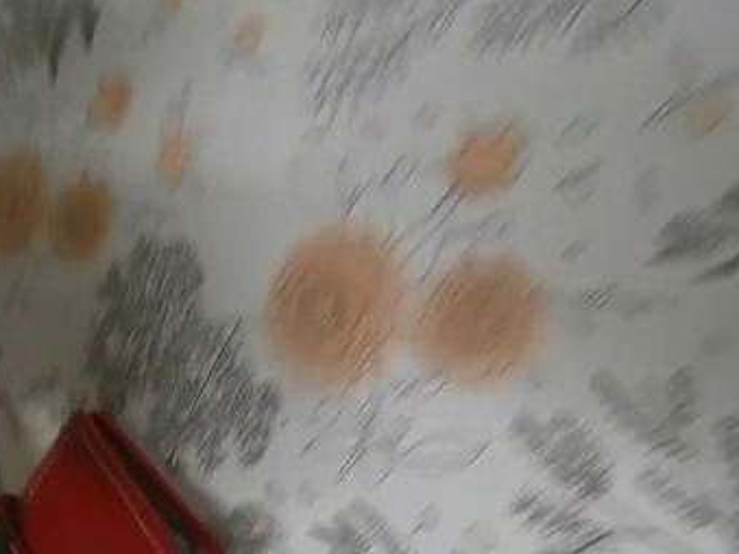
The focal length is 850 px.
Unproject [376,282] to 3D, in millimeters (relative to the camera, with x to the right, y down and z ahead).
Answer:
(2, 2, 214)

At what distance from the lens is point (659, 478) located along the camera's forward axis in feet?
0.55

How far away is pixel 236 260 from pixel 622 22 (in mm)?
116

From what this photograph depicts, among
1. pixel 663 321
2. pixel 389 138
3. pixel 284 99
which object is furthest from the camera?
pixel 284 99

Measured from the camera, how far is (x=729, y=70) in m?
0.18

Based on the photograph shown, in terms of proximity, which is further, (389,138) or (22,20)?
(22,20)

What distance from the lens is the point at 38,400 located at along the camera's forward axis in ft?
0.90

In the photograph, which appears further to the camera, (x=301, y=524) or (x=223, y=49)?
(x=223, y=49)

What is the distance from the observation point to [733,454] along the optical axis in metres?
0.16

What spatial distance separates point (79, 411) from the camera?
0.26 meters

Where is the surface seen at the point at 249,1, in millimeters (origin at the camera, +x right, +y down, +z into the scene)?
(-35, -81, 257)

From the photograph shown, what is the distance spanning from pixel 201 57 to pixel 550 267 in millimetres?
133

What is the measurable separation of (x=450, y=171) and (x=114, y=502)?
12.5 cm

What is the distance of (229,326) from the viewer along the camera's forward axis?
23.6 centimetres

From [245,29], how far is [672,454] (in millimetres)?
169

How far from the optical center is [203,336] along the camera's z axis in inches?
9.47

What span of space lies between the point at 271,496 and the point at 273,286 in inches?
2.19

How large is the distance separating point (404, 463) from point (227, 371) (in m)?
0.06

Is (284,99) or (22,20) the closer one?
(284,99)

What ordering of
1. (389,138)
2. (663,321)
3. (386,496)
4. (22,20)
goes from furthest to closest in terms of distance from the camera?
1. (22,20)
2. (389,138)
3. (386,496)
4. (663,321)

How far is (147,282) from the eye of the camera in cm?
25.7

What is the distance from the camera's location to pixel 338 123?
23.0 centimetres

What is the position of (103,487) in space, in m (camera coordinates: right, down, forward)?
(-0.074, 0.058, 0.230)
